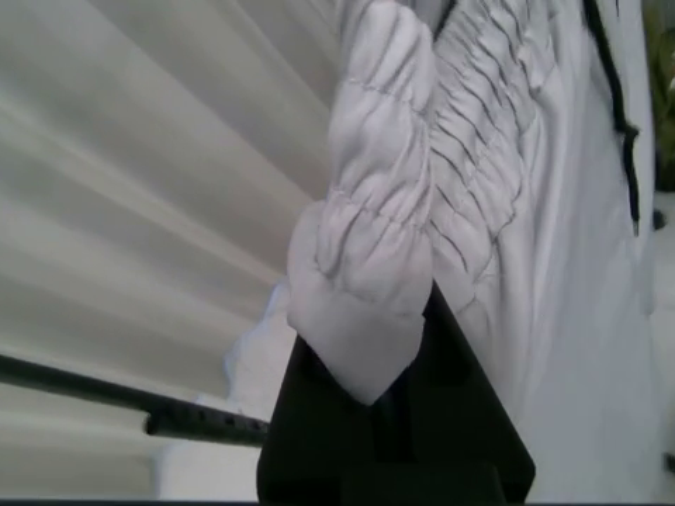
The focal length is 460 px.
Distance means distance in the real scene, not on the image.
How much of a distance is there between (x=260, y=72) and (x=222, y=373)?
0.869m

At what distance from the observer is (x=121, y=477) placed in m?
1.278

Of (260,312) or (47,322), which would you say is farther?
(260,312)

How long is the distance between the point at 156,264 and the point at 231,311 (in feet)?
0.960

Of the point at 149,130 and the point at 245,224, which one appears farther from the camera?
the point at 245,224

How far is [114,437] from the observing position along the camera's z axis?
1.243 m

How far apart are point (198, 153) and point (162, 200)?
0.146 metres

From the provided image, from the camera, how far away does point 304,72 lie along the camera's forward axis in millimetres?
1129

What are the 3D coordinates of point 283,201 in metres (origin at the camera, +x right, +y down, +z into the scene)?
(-0.157, -0.147, 1.320)

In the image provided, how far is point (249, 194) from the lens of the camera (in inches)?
48.98

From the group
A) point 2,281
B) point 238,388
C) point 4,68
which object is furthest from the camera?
point 238,388

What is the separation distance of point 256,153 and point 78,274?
51.4 centimetres

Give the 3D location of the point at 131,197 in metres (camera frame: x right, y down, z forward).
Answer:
(-0.460, -0.124, 1.008)

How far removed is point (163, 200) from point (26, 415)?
1.961 ft

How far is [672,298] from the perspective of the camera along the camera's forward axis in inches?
36.15

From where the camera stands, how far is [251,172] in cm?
120.7

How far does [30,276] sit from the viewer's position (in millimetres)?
947

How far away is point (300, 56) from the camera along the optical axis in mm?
1114

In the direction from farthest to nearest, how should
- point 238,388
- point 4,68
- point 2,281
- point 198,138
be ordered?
point 238,388 → point 198,138 → point 2,281 → point 4,68

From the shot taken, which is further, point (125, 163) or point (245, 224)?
point (245, 224)

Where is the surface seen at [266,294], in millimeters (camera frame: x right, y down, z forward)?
(-222, 130, 1423)

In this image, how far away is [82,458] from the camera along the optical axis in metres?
1.200

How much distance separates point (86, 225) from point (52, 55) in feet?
1.124
